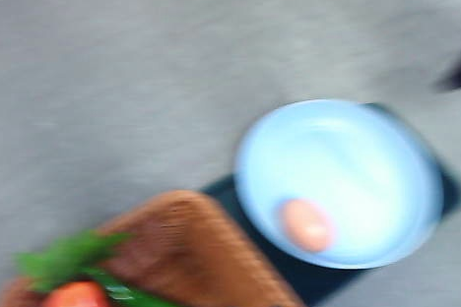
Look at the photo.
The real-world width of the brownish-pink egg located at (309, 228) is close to 4.3 centimetres.
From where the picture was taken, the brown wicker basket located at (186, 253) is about 43.9 centimetres away.
